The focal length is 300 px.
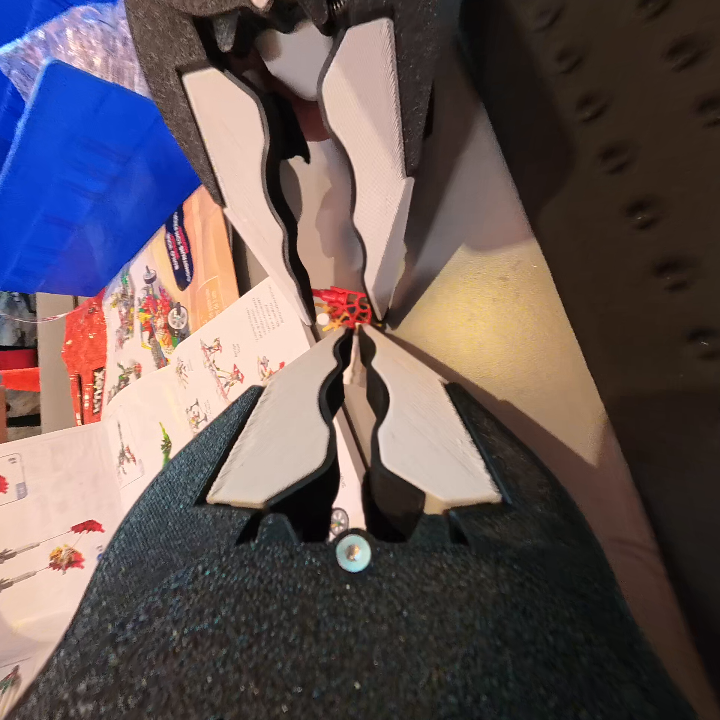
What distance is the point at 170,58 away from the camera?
9.8 cm

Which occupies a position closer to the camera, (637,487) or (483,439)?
(483,439)

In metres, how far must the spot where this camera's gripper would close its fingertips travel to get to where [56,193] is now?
0.265

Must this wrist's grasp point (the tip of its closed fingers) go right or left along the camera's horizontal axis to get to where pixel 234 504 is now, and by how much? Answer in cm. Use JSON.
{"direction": "left", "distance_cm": 2.6}

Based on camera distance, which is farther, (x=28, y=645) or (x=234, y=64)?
(x=28, y=645)

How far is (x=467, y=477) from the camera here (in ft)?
0.222

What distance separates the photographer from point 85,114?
0.184 m

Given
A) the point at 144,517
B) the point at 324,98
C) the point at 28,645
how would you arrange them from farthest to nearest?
the point at 28,645 > the point at 324,98 > the point at 144,517

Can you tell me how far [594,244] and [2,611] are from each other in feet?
1.570

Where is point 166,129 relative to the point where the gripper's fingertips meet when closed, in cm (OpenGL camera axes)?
(-13.3, 14.3, -5.6)

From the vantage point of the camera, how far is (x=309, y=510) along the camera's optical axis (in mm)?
70

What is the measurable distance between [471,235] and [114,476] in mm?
383

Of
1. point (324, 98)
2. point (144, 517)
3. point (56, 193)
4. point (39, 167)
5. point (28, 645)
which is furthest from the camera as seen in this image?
point (28, 645)

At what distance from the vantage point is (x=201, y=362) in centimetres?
21.9

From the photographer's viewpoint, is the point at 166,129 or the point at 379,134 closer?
the point at 379,134

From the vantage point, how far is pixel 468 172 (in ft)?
0.476

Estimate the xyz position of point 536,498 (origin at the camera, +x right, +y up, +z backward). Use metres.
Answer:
(0.037, -0.029, -0.064)

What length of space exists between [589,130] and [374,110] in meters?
0.076

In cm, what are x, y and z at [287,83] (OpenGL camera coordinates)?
(-2.8, 10.8, -11.8)

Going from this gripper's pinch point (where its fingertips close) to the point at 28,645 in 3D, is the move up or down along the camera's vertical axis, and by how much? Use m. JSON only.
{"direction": "down", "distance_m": 0.263}

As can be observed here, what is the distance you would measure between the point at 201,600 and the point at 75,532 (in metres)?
0.354

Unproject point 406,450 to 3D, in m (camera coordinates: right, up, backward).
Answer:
(0.011, -0.022, -0.074)

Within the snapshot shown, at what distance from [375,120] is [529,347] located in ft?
0.343

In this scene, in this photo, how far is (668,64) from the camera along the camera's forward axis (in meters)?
0.095

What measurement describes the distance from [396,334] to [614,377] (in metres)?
0.092

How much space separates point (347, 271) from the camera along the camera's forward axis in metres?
0.180

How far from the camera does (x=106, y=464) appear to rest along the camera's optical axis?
0.997 feet
